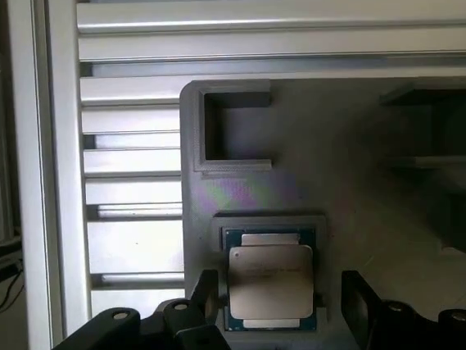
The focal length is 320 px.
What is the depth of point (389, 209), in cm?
17.1
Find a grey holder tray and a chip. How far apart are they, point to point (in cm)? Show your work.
Grey holder tray: pixel (338, 207), depth ≈ 17.1 cm
Chip: pixel (277, 301), depth ≈ 15.8 cm
Difference across the image ≈ 5.6 cm
Depth difference = 17.1 - 15.8 = 1.3 cm
Straight-line distance = √(difference across the image² + depth difference²) = √(5.6² + 1.3²) = 5.7 cm
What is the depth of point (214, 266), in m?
0.170
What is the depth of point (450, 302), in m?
0.174
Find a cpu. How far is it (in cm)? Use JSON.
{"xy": [270, 281], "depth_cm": 15.7}
